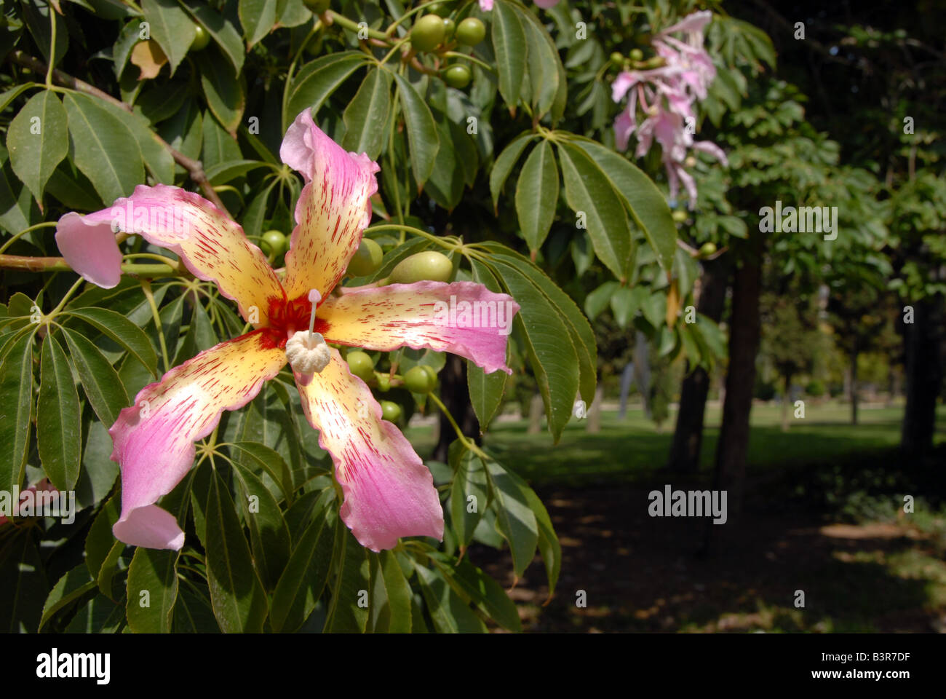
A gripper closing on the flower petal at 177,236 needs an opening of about 3.2 centimeters.
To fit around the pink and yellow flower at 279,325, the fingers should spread 12.6 centimeters.
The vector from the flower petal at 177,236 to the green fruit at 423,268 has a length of 7.4 centimeters.
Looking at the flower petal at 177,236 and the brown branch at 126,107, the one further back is the brown branch.
